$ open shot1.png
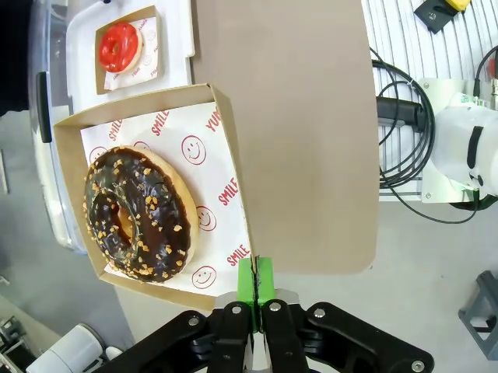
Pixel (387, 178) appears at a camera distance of 47.1 cm.
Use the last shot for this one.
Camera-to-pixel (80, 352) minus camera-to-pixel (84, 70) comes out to 161.6 cm.
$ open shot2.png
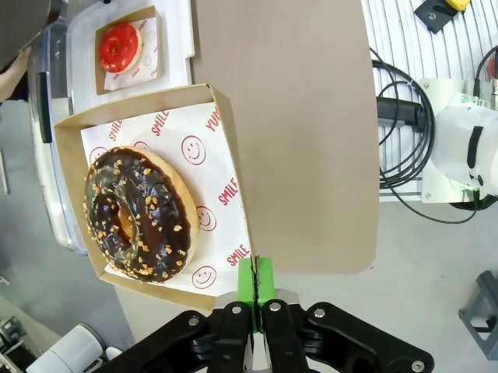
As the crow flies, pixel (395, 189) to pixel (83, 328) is 306.8 cm.
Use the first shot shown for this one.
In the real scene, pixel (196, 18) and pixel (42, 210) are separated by 254.2 cm, point to point.
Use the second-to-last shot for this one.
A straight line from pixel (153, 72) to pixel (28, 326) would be 510.5 cm long.
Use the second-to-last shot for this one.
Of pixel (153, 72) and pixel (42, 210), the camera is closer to pixel (153, 72).
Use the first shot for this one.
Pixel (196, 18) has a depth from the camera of 38.9 cm.
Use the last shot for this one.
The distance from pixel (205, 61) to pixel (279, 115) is 14.5 cm.
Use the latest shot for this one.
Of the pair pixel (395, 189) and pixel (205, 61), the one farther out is pixel (395, 189).
